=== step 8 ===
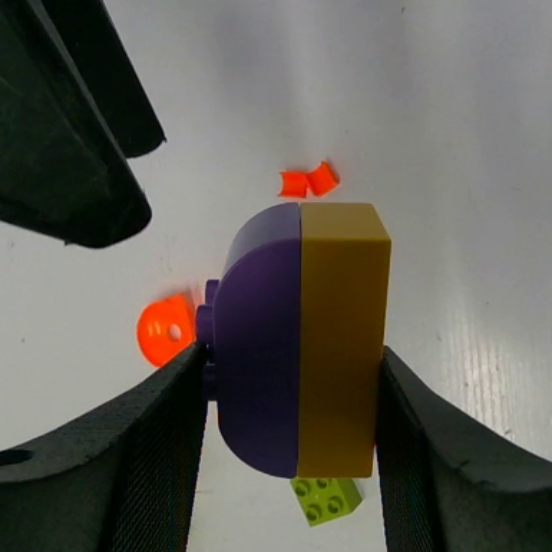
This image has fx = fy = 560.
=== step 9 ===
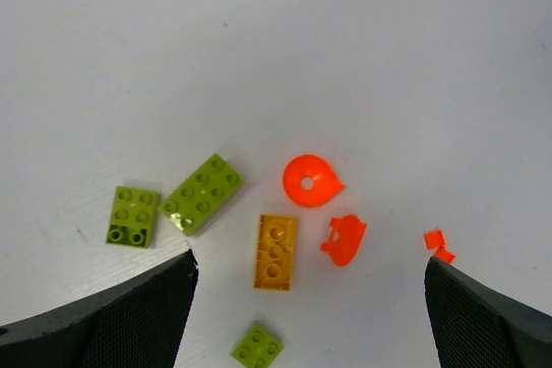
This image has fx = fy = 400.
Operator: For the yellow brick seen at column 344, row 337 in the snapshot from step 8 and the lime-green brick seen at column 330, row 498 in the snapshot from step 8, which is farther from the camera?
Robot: The lime-green brick
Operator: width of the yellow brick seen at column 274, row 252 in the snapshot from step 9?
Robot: Roughly 0.031 m
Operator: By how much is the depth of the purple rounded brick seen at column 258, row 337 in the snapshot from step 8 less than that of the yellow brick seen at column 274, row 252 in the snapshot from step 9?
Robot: 0.214 m
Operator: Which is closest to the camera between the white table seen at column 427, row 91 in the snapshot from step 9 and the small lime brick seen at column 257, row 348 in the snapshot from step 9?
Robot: The small lime brick
